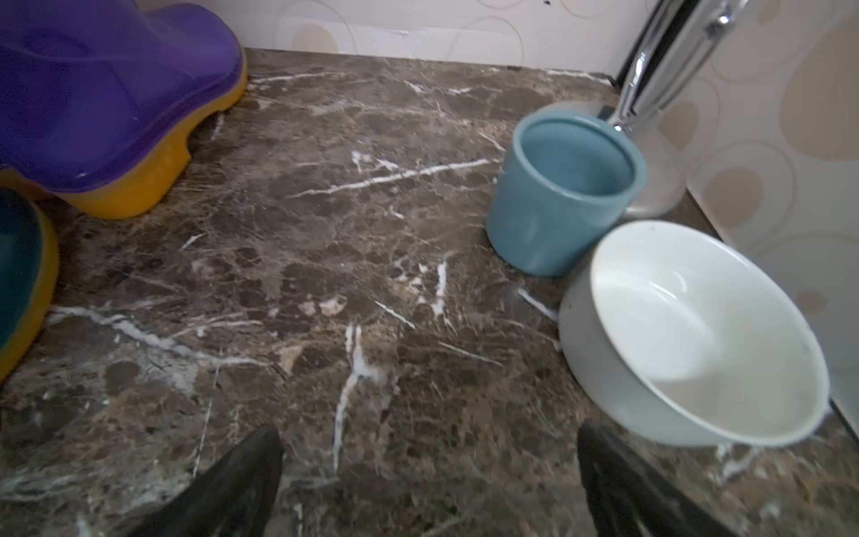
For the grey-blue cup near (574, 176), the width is 6.8 centimeters.
